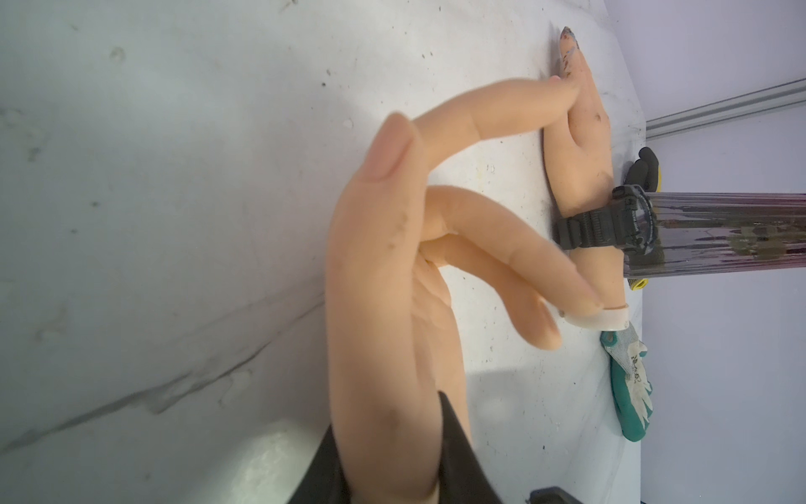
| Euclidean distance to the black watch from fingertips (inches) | 8.7 |
